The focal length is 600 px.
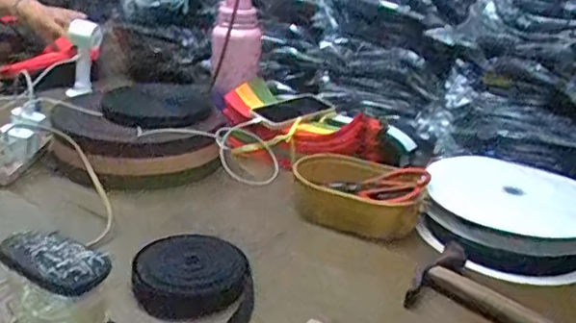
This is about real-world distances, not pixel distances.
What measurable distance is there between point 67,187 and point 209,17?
0.510 m

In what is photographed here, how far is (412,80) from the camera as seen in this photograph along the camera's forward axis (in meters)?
0.997

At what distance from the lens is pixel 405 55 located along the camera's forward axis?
1003mm

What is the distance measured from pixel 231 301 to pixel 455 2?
1.892 feet

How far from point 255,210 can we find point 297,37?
1.236 ft

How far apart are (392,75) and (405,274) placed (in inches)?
14.32

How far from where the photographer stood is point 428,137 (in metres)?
1.031

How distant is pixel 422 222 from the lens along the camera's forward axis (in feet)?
2.697

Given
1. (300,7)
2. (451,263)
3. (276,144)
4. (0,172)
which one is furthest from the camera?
(300,7)

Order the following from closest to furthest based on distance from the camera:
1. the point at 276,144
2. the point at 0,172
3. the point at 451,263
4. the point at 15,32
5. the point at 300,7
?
the point at 451,263, the point at 0,172, the point at 276,144, the point at 300,7, the point at 15,32

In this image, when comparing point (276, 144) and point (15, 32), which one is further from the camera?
point (15, 32)

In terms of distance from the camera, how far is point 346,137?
90.7 centimetres

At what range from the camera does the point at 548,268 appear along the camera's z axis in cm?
78.3

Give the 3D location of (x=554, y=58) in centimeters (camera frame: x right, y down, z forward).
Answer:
(36.7, -14.3, 82.3)

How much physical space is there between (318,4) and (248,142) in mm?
282

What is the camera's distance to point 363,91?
3.477ft

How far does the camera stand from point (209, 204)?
899 millimetres

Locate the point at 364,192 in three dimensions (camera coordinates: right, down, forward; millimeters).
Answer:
(110, 45, 858)

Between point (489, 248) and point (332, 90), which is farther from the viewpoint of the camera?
point (332, 90)

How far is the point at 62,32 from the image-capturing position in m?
1.228

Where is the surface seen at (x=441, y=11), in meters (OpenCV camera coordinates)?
(0.240, -0.235, 0.931)

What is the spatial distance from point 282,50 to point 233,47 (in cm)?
14.9

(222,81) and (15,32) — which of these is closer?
(222,81)
